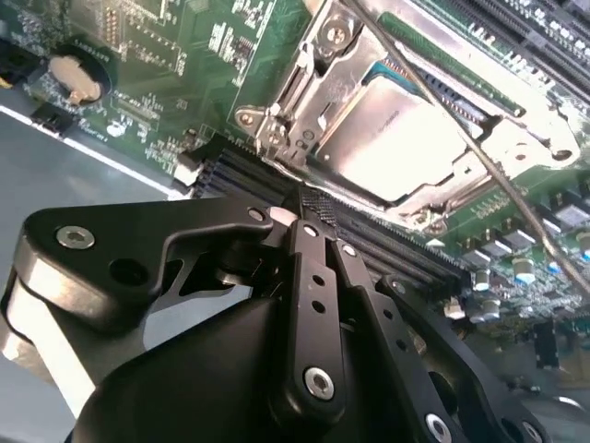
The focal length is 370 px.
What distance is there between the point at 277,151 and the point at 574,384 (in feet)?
0.638

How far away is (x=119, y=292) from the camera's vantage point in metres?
0.065

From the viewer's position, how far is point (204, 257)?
0.336 ft

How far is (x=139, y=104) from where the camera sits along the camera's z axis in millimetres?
152

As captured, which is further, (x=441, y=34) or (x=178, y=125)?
(x=178, y=125)

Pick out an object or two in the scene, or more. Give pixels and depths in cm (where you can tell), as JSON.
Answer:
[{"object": "silvery cpu cover", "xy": [502, 138], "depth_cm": 11.2}, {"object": "thin wire locking lever", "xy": [499, 174]}]

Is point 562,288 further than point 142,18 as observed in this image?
Yes

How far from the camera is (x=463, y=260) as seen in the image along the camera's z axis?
17.7cm

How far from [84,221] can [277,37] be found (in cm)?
7.8

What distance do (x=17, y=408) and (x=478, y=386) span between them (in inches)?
5.86

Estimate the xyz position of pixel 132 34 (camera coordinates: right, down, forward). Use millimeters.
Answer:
(-57, -65, 126)

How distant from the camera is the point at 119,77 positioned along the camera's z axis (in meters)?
0.144

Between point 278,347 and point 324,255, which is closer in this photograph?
point 278,347

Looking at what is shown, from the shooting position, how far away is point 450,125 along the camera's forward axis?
113 millimetres

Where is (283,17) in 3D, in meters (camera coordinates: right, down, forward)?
(-0.003, -0.060, 0.107)

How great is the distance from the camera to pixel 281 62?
118 mm

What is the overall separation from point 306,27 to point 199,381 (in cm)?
9.8

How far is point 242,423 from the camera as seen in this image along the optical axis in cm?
5.8
